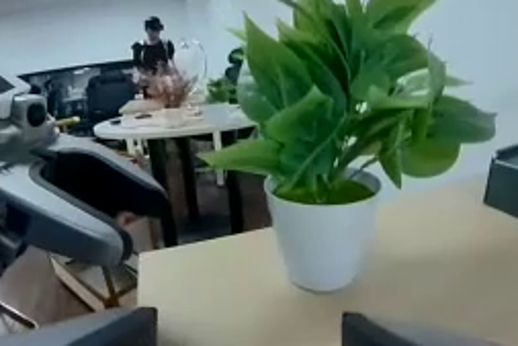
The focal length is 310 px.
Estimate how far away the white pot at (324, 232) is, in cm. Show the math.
True span: about 8.1 cm
Edges: (276, 239), (374, 227)
Span in pixels = sqrt((374 - 276)^2 + (239 - 227)^2) = 99 px
Distance from the camera = focal length * true span / span in pixels = 310 * 8.1 / 99 = 25.4 cm
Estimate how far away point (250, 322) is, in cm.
23.2
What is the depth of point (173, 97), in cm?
114.8
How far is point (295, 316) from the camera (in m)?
0.234
